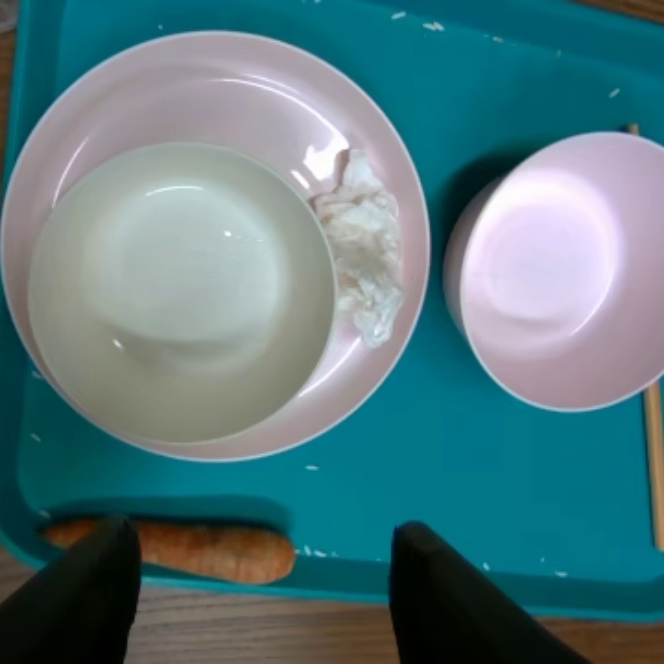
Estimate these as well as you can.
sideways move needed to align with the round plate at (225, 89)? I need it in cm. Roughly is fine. 2 centimeters left
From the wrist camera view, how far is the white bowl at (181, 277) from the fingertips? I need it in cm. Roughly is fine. 19 centimeters
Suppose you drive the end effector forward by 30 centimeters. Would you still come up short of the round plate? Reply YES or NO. NO
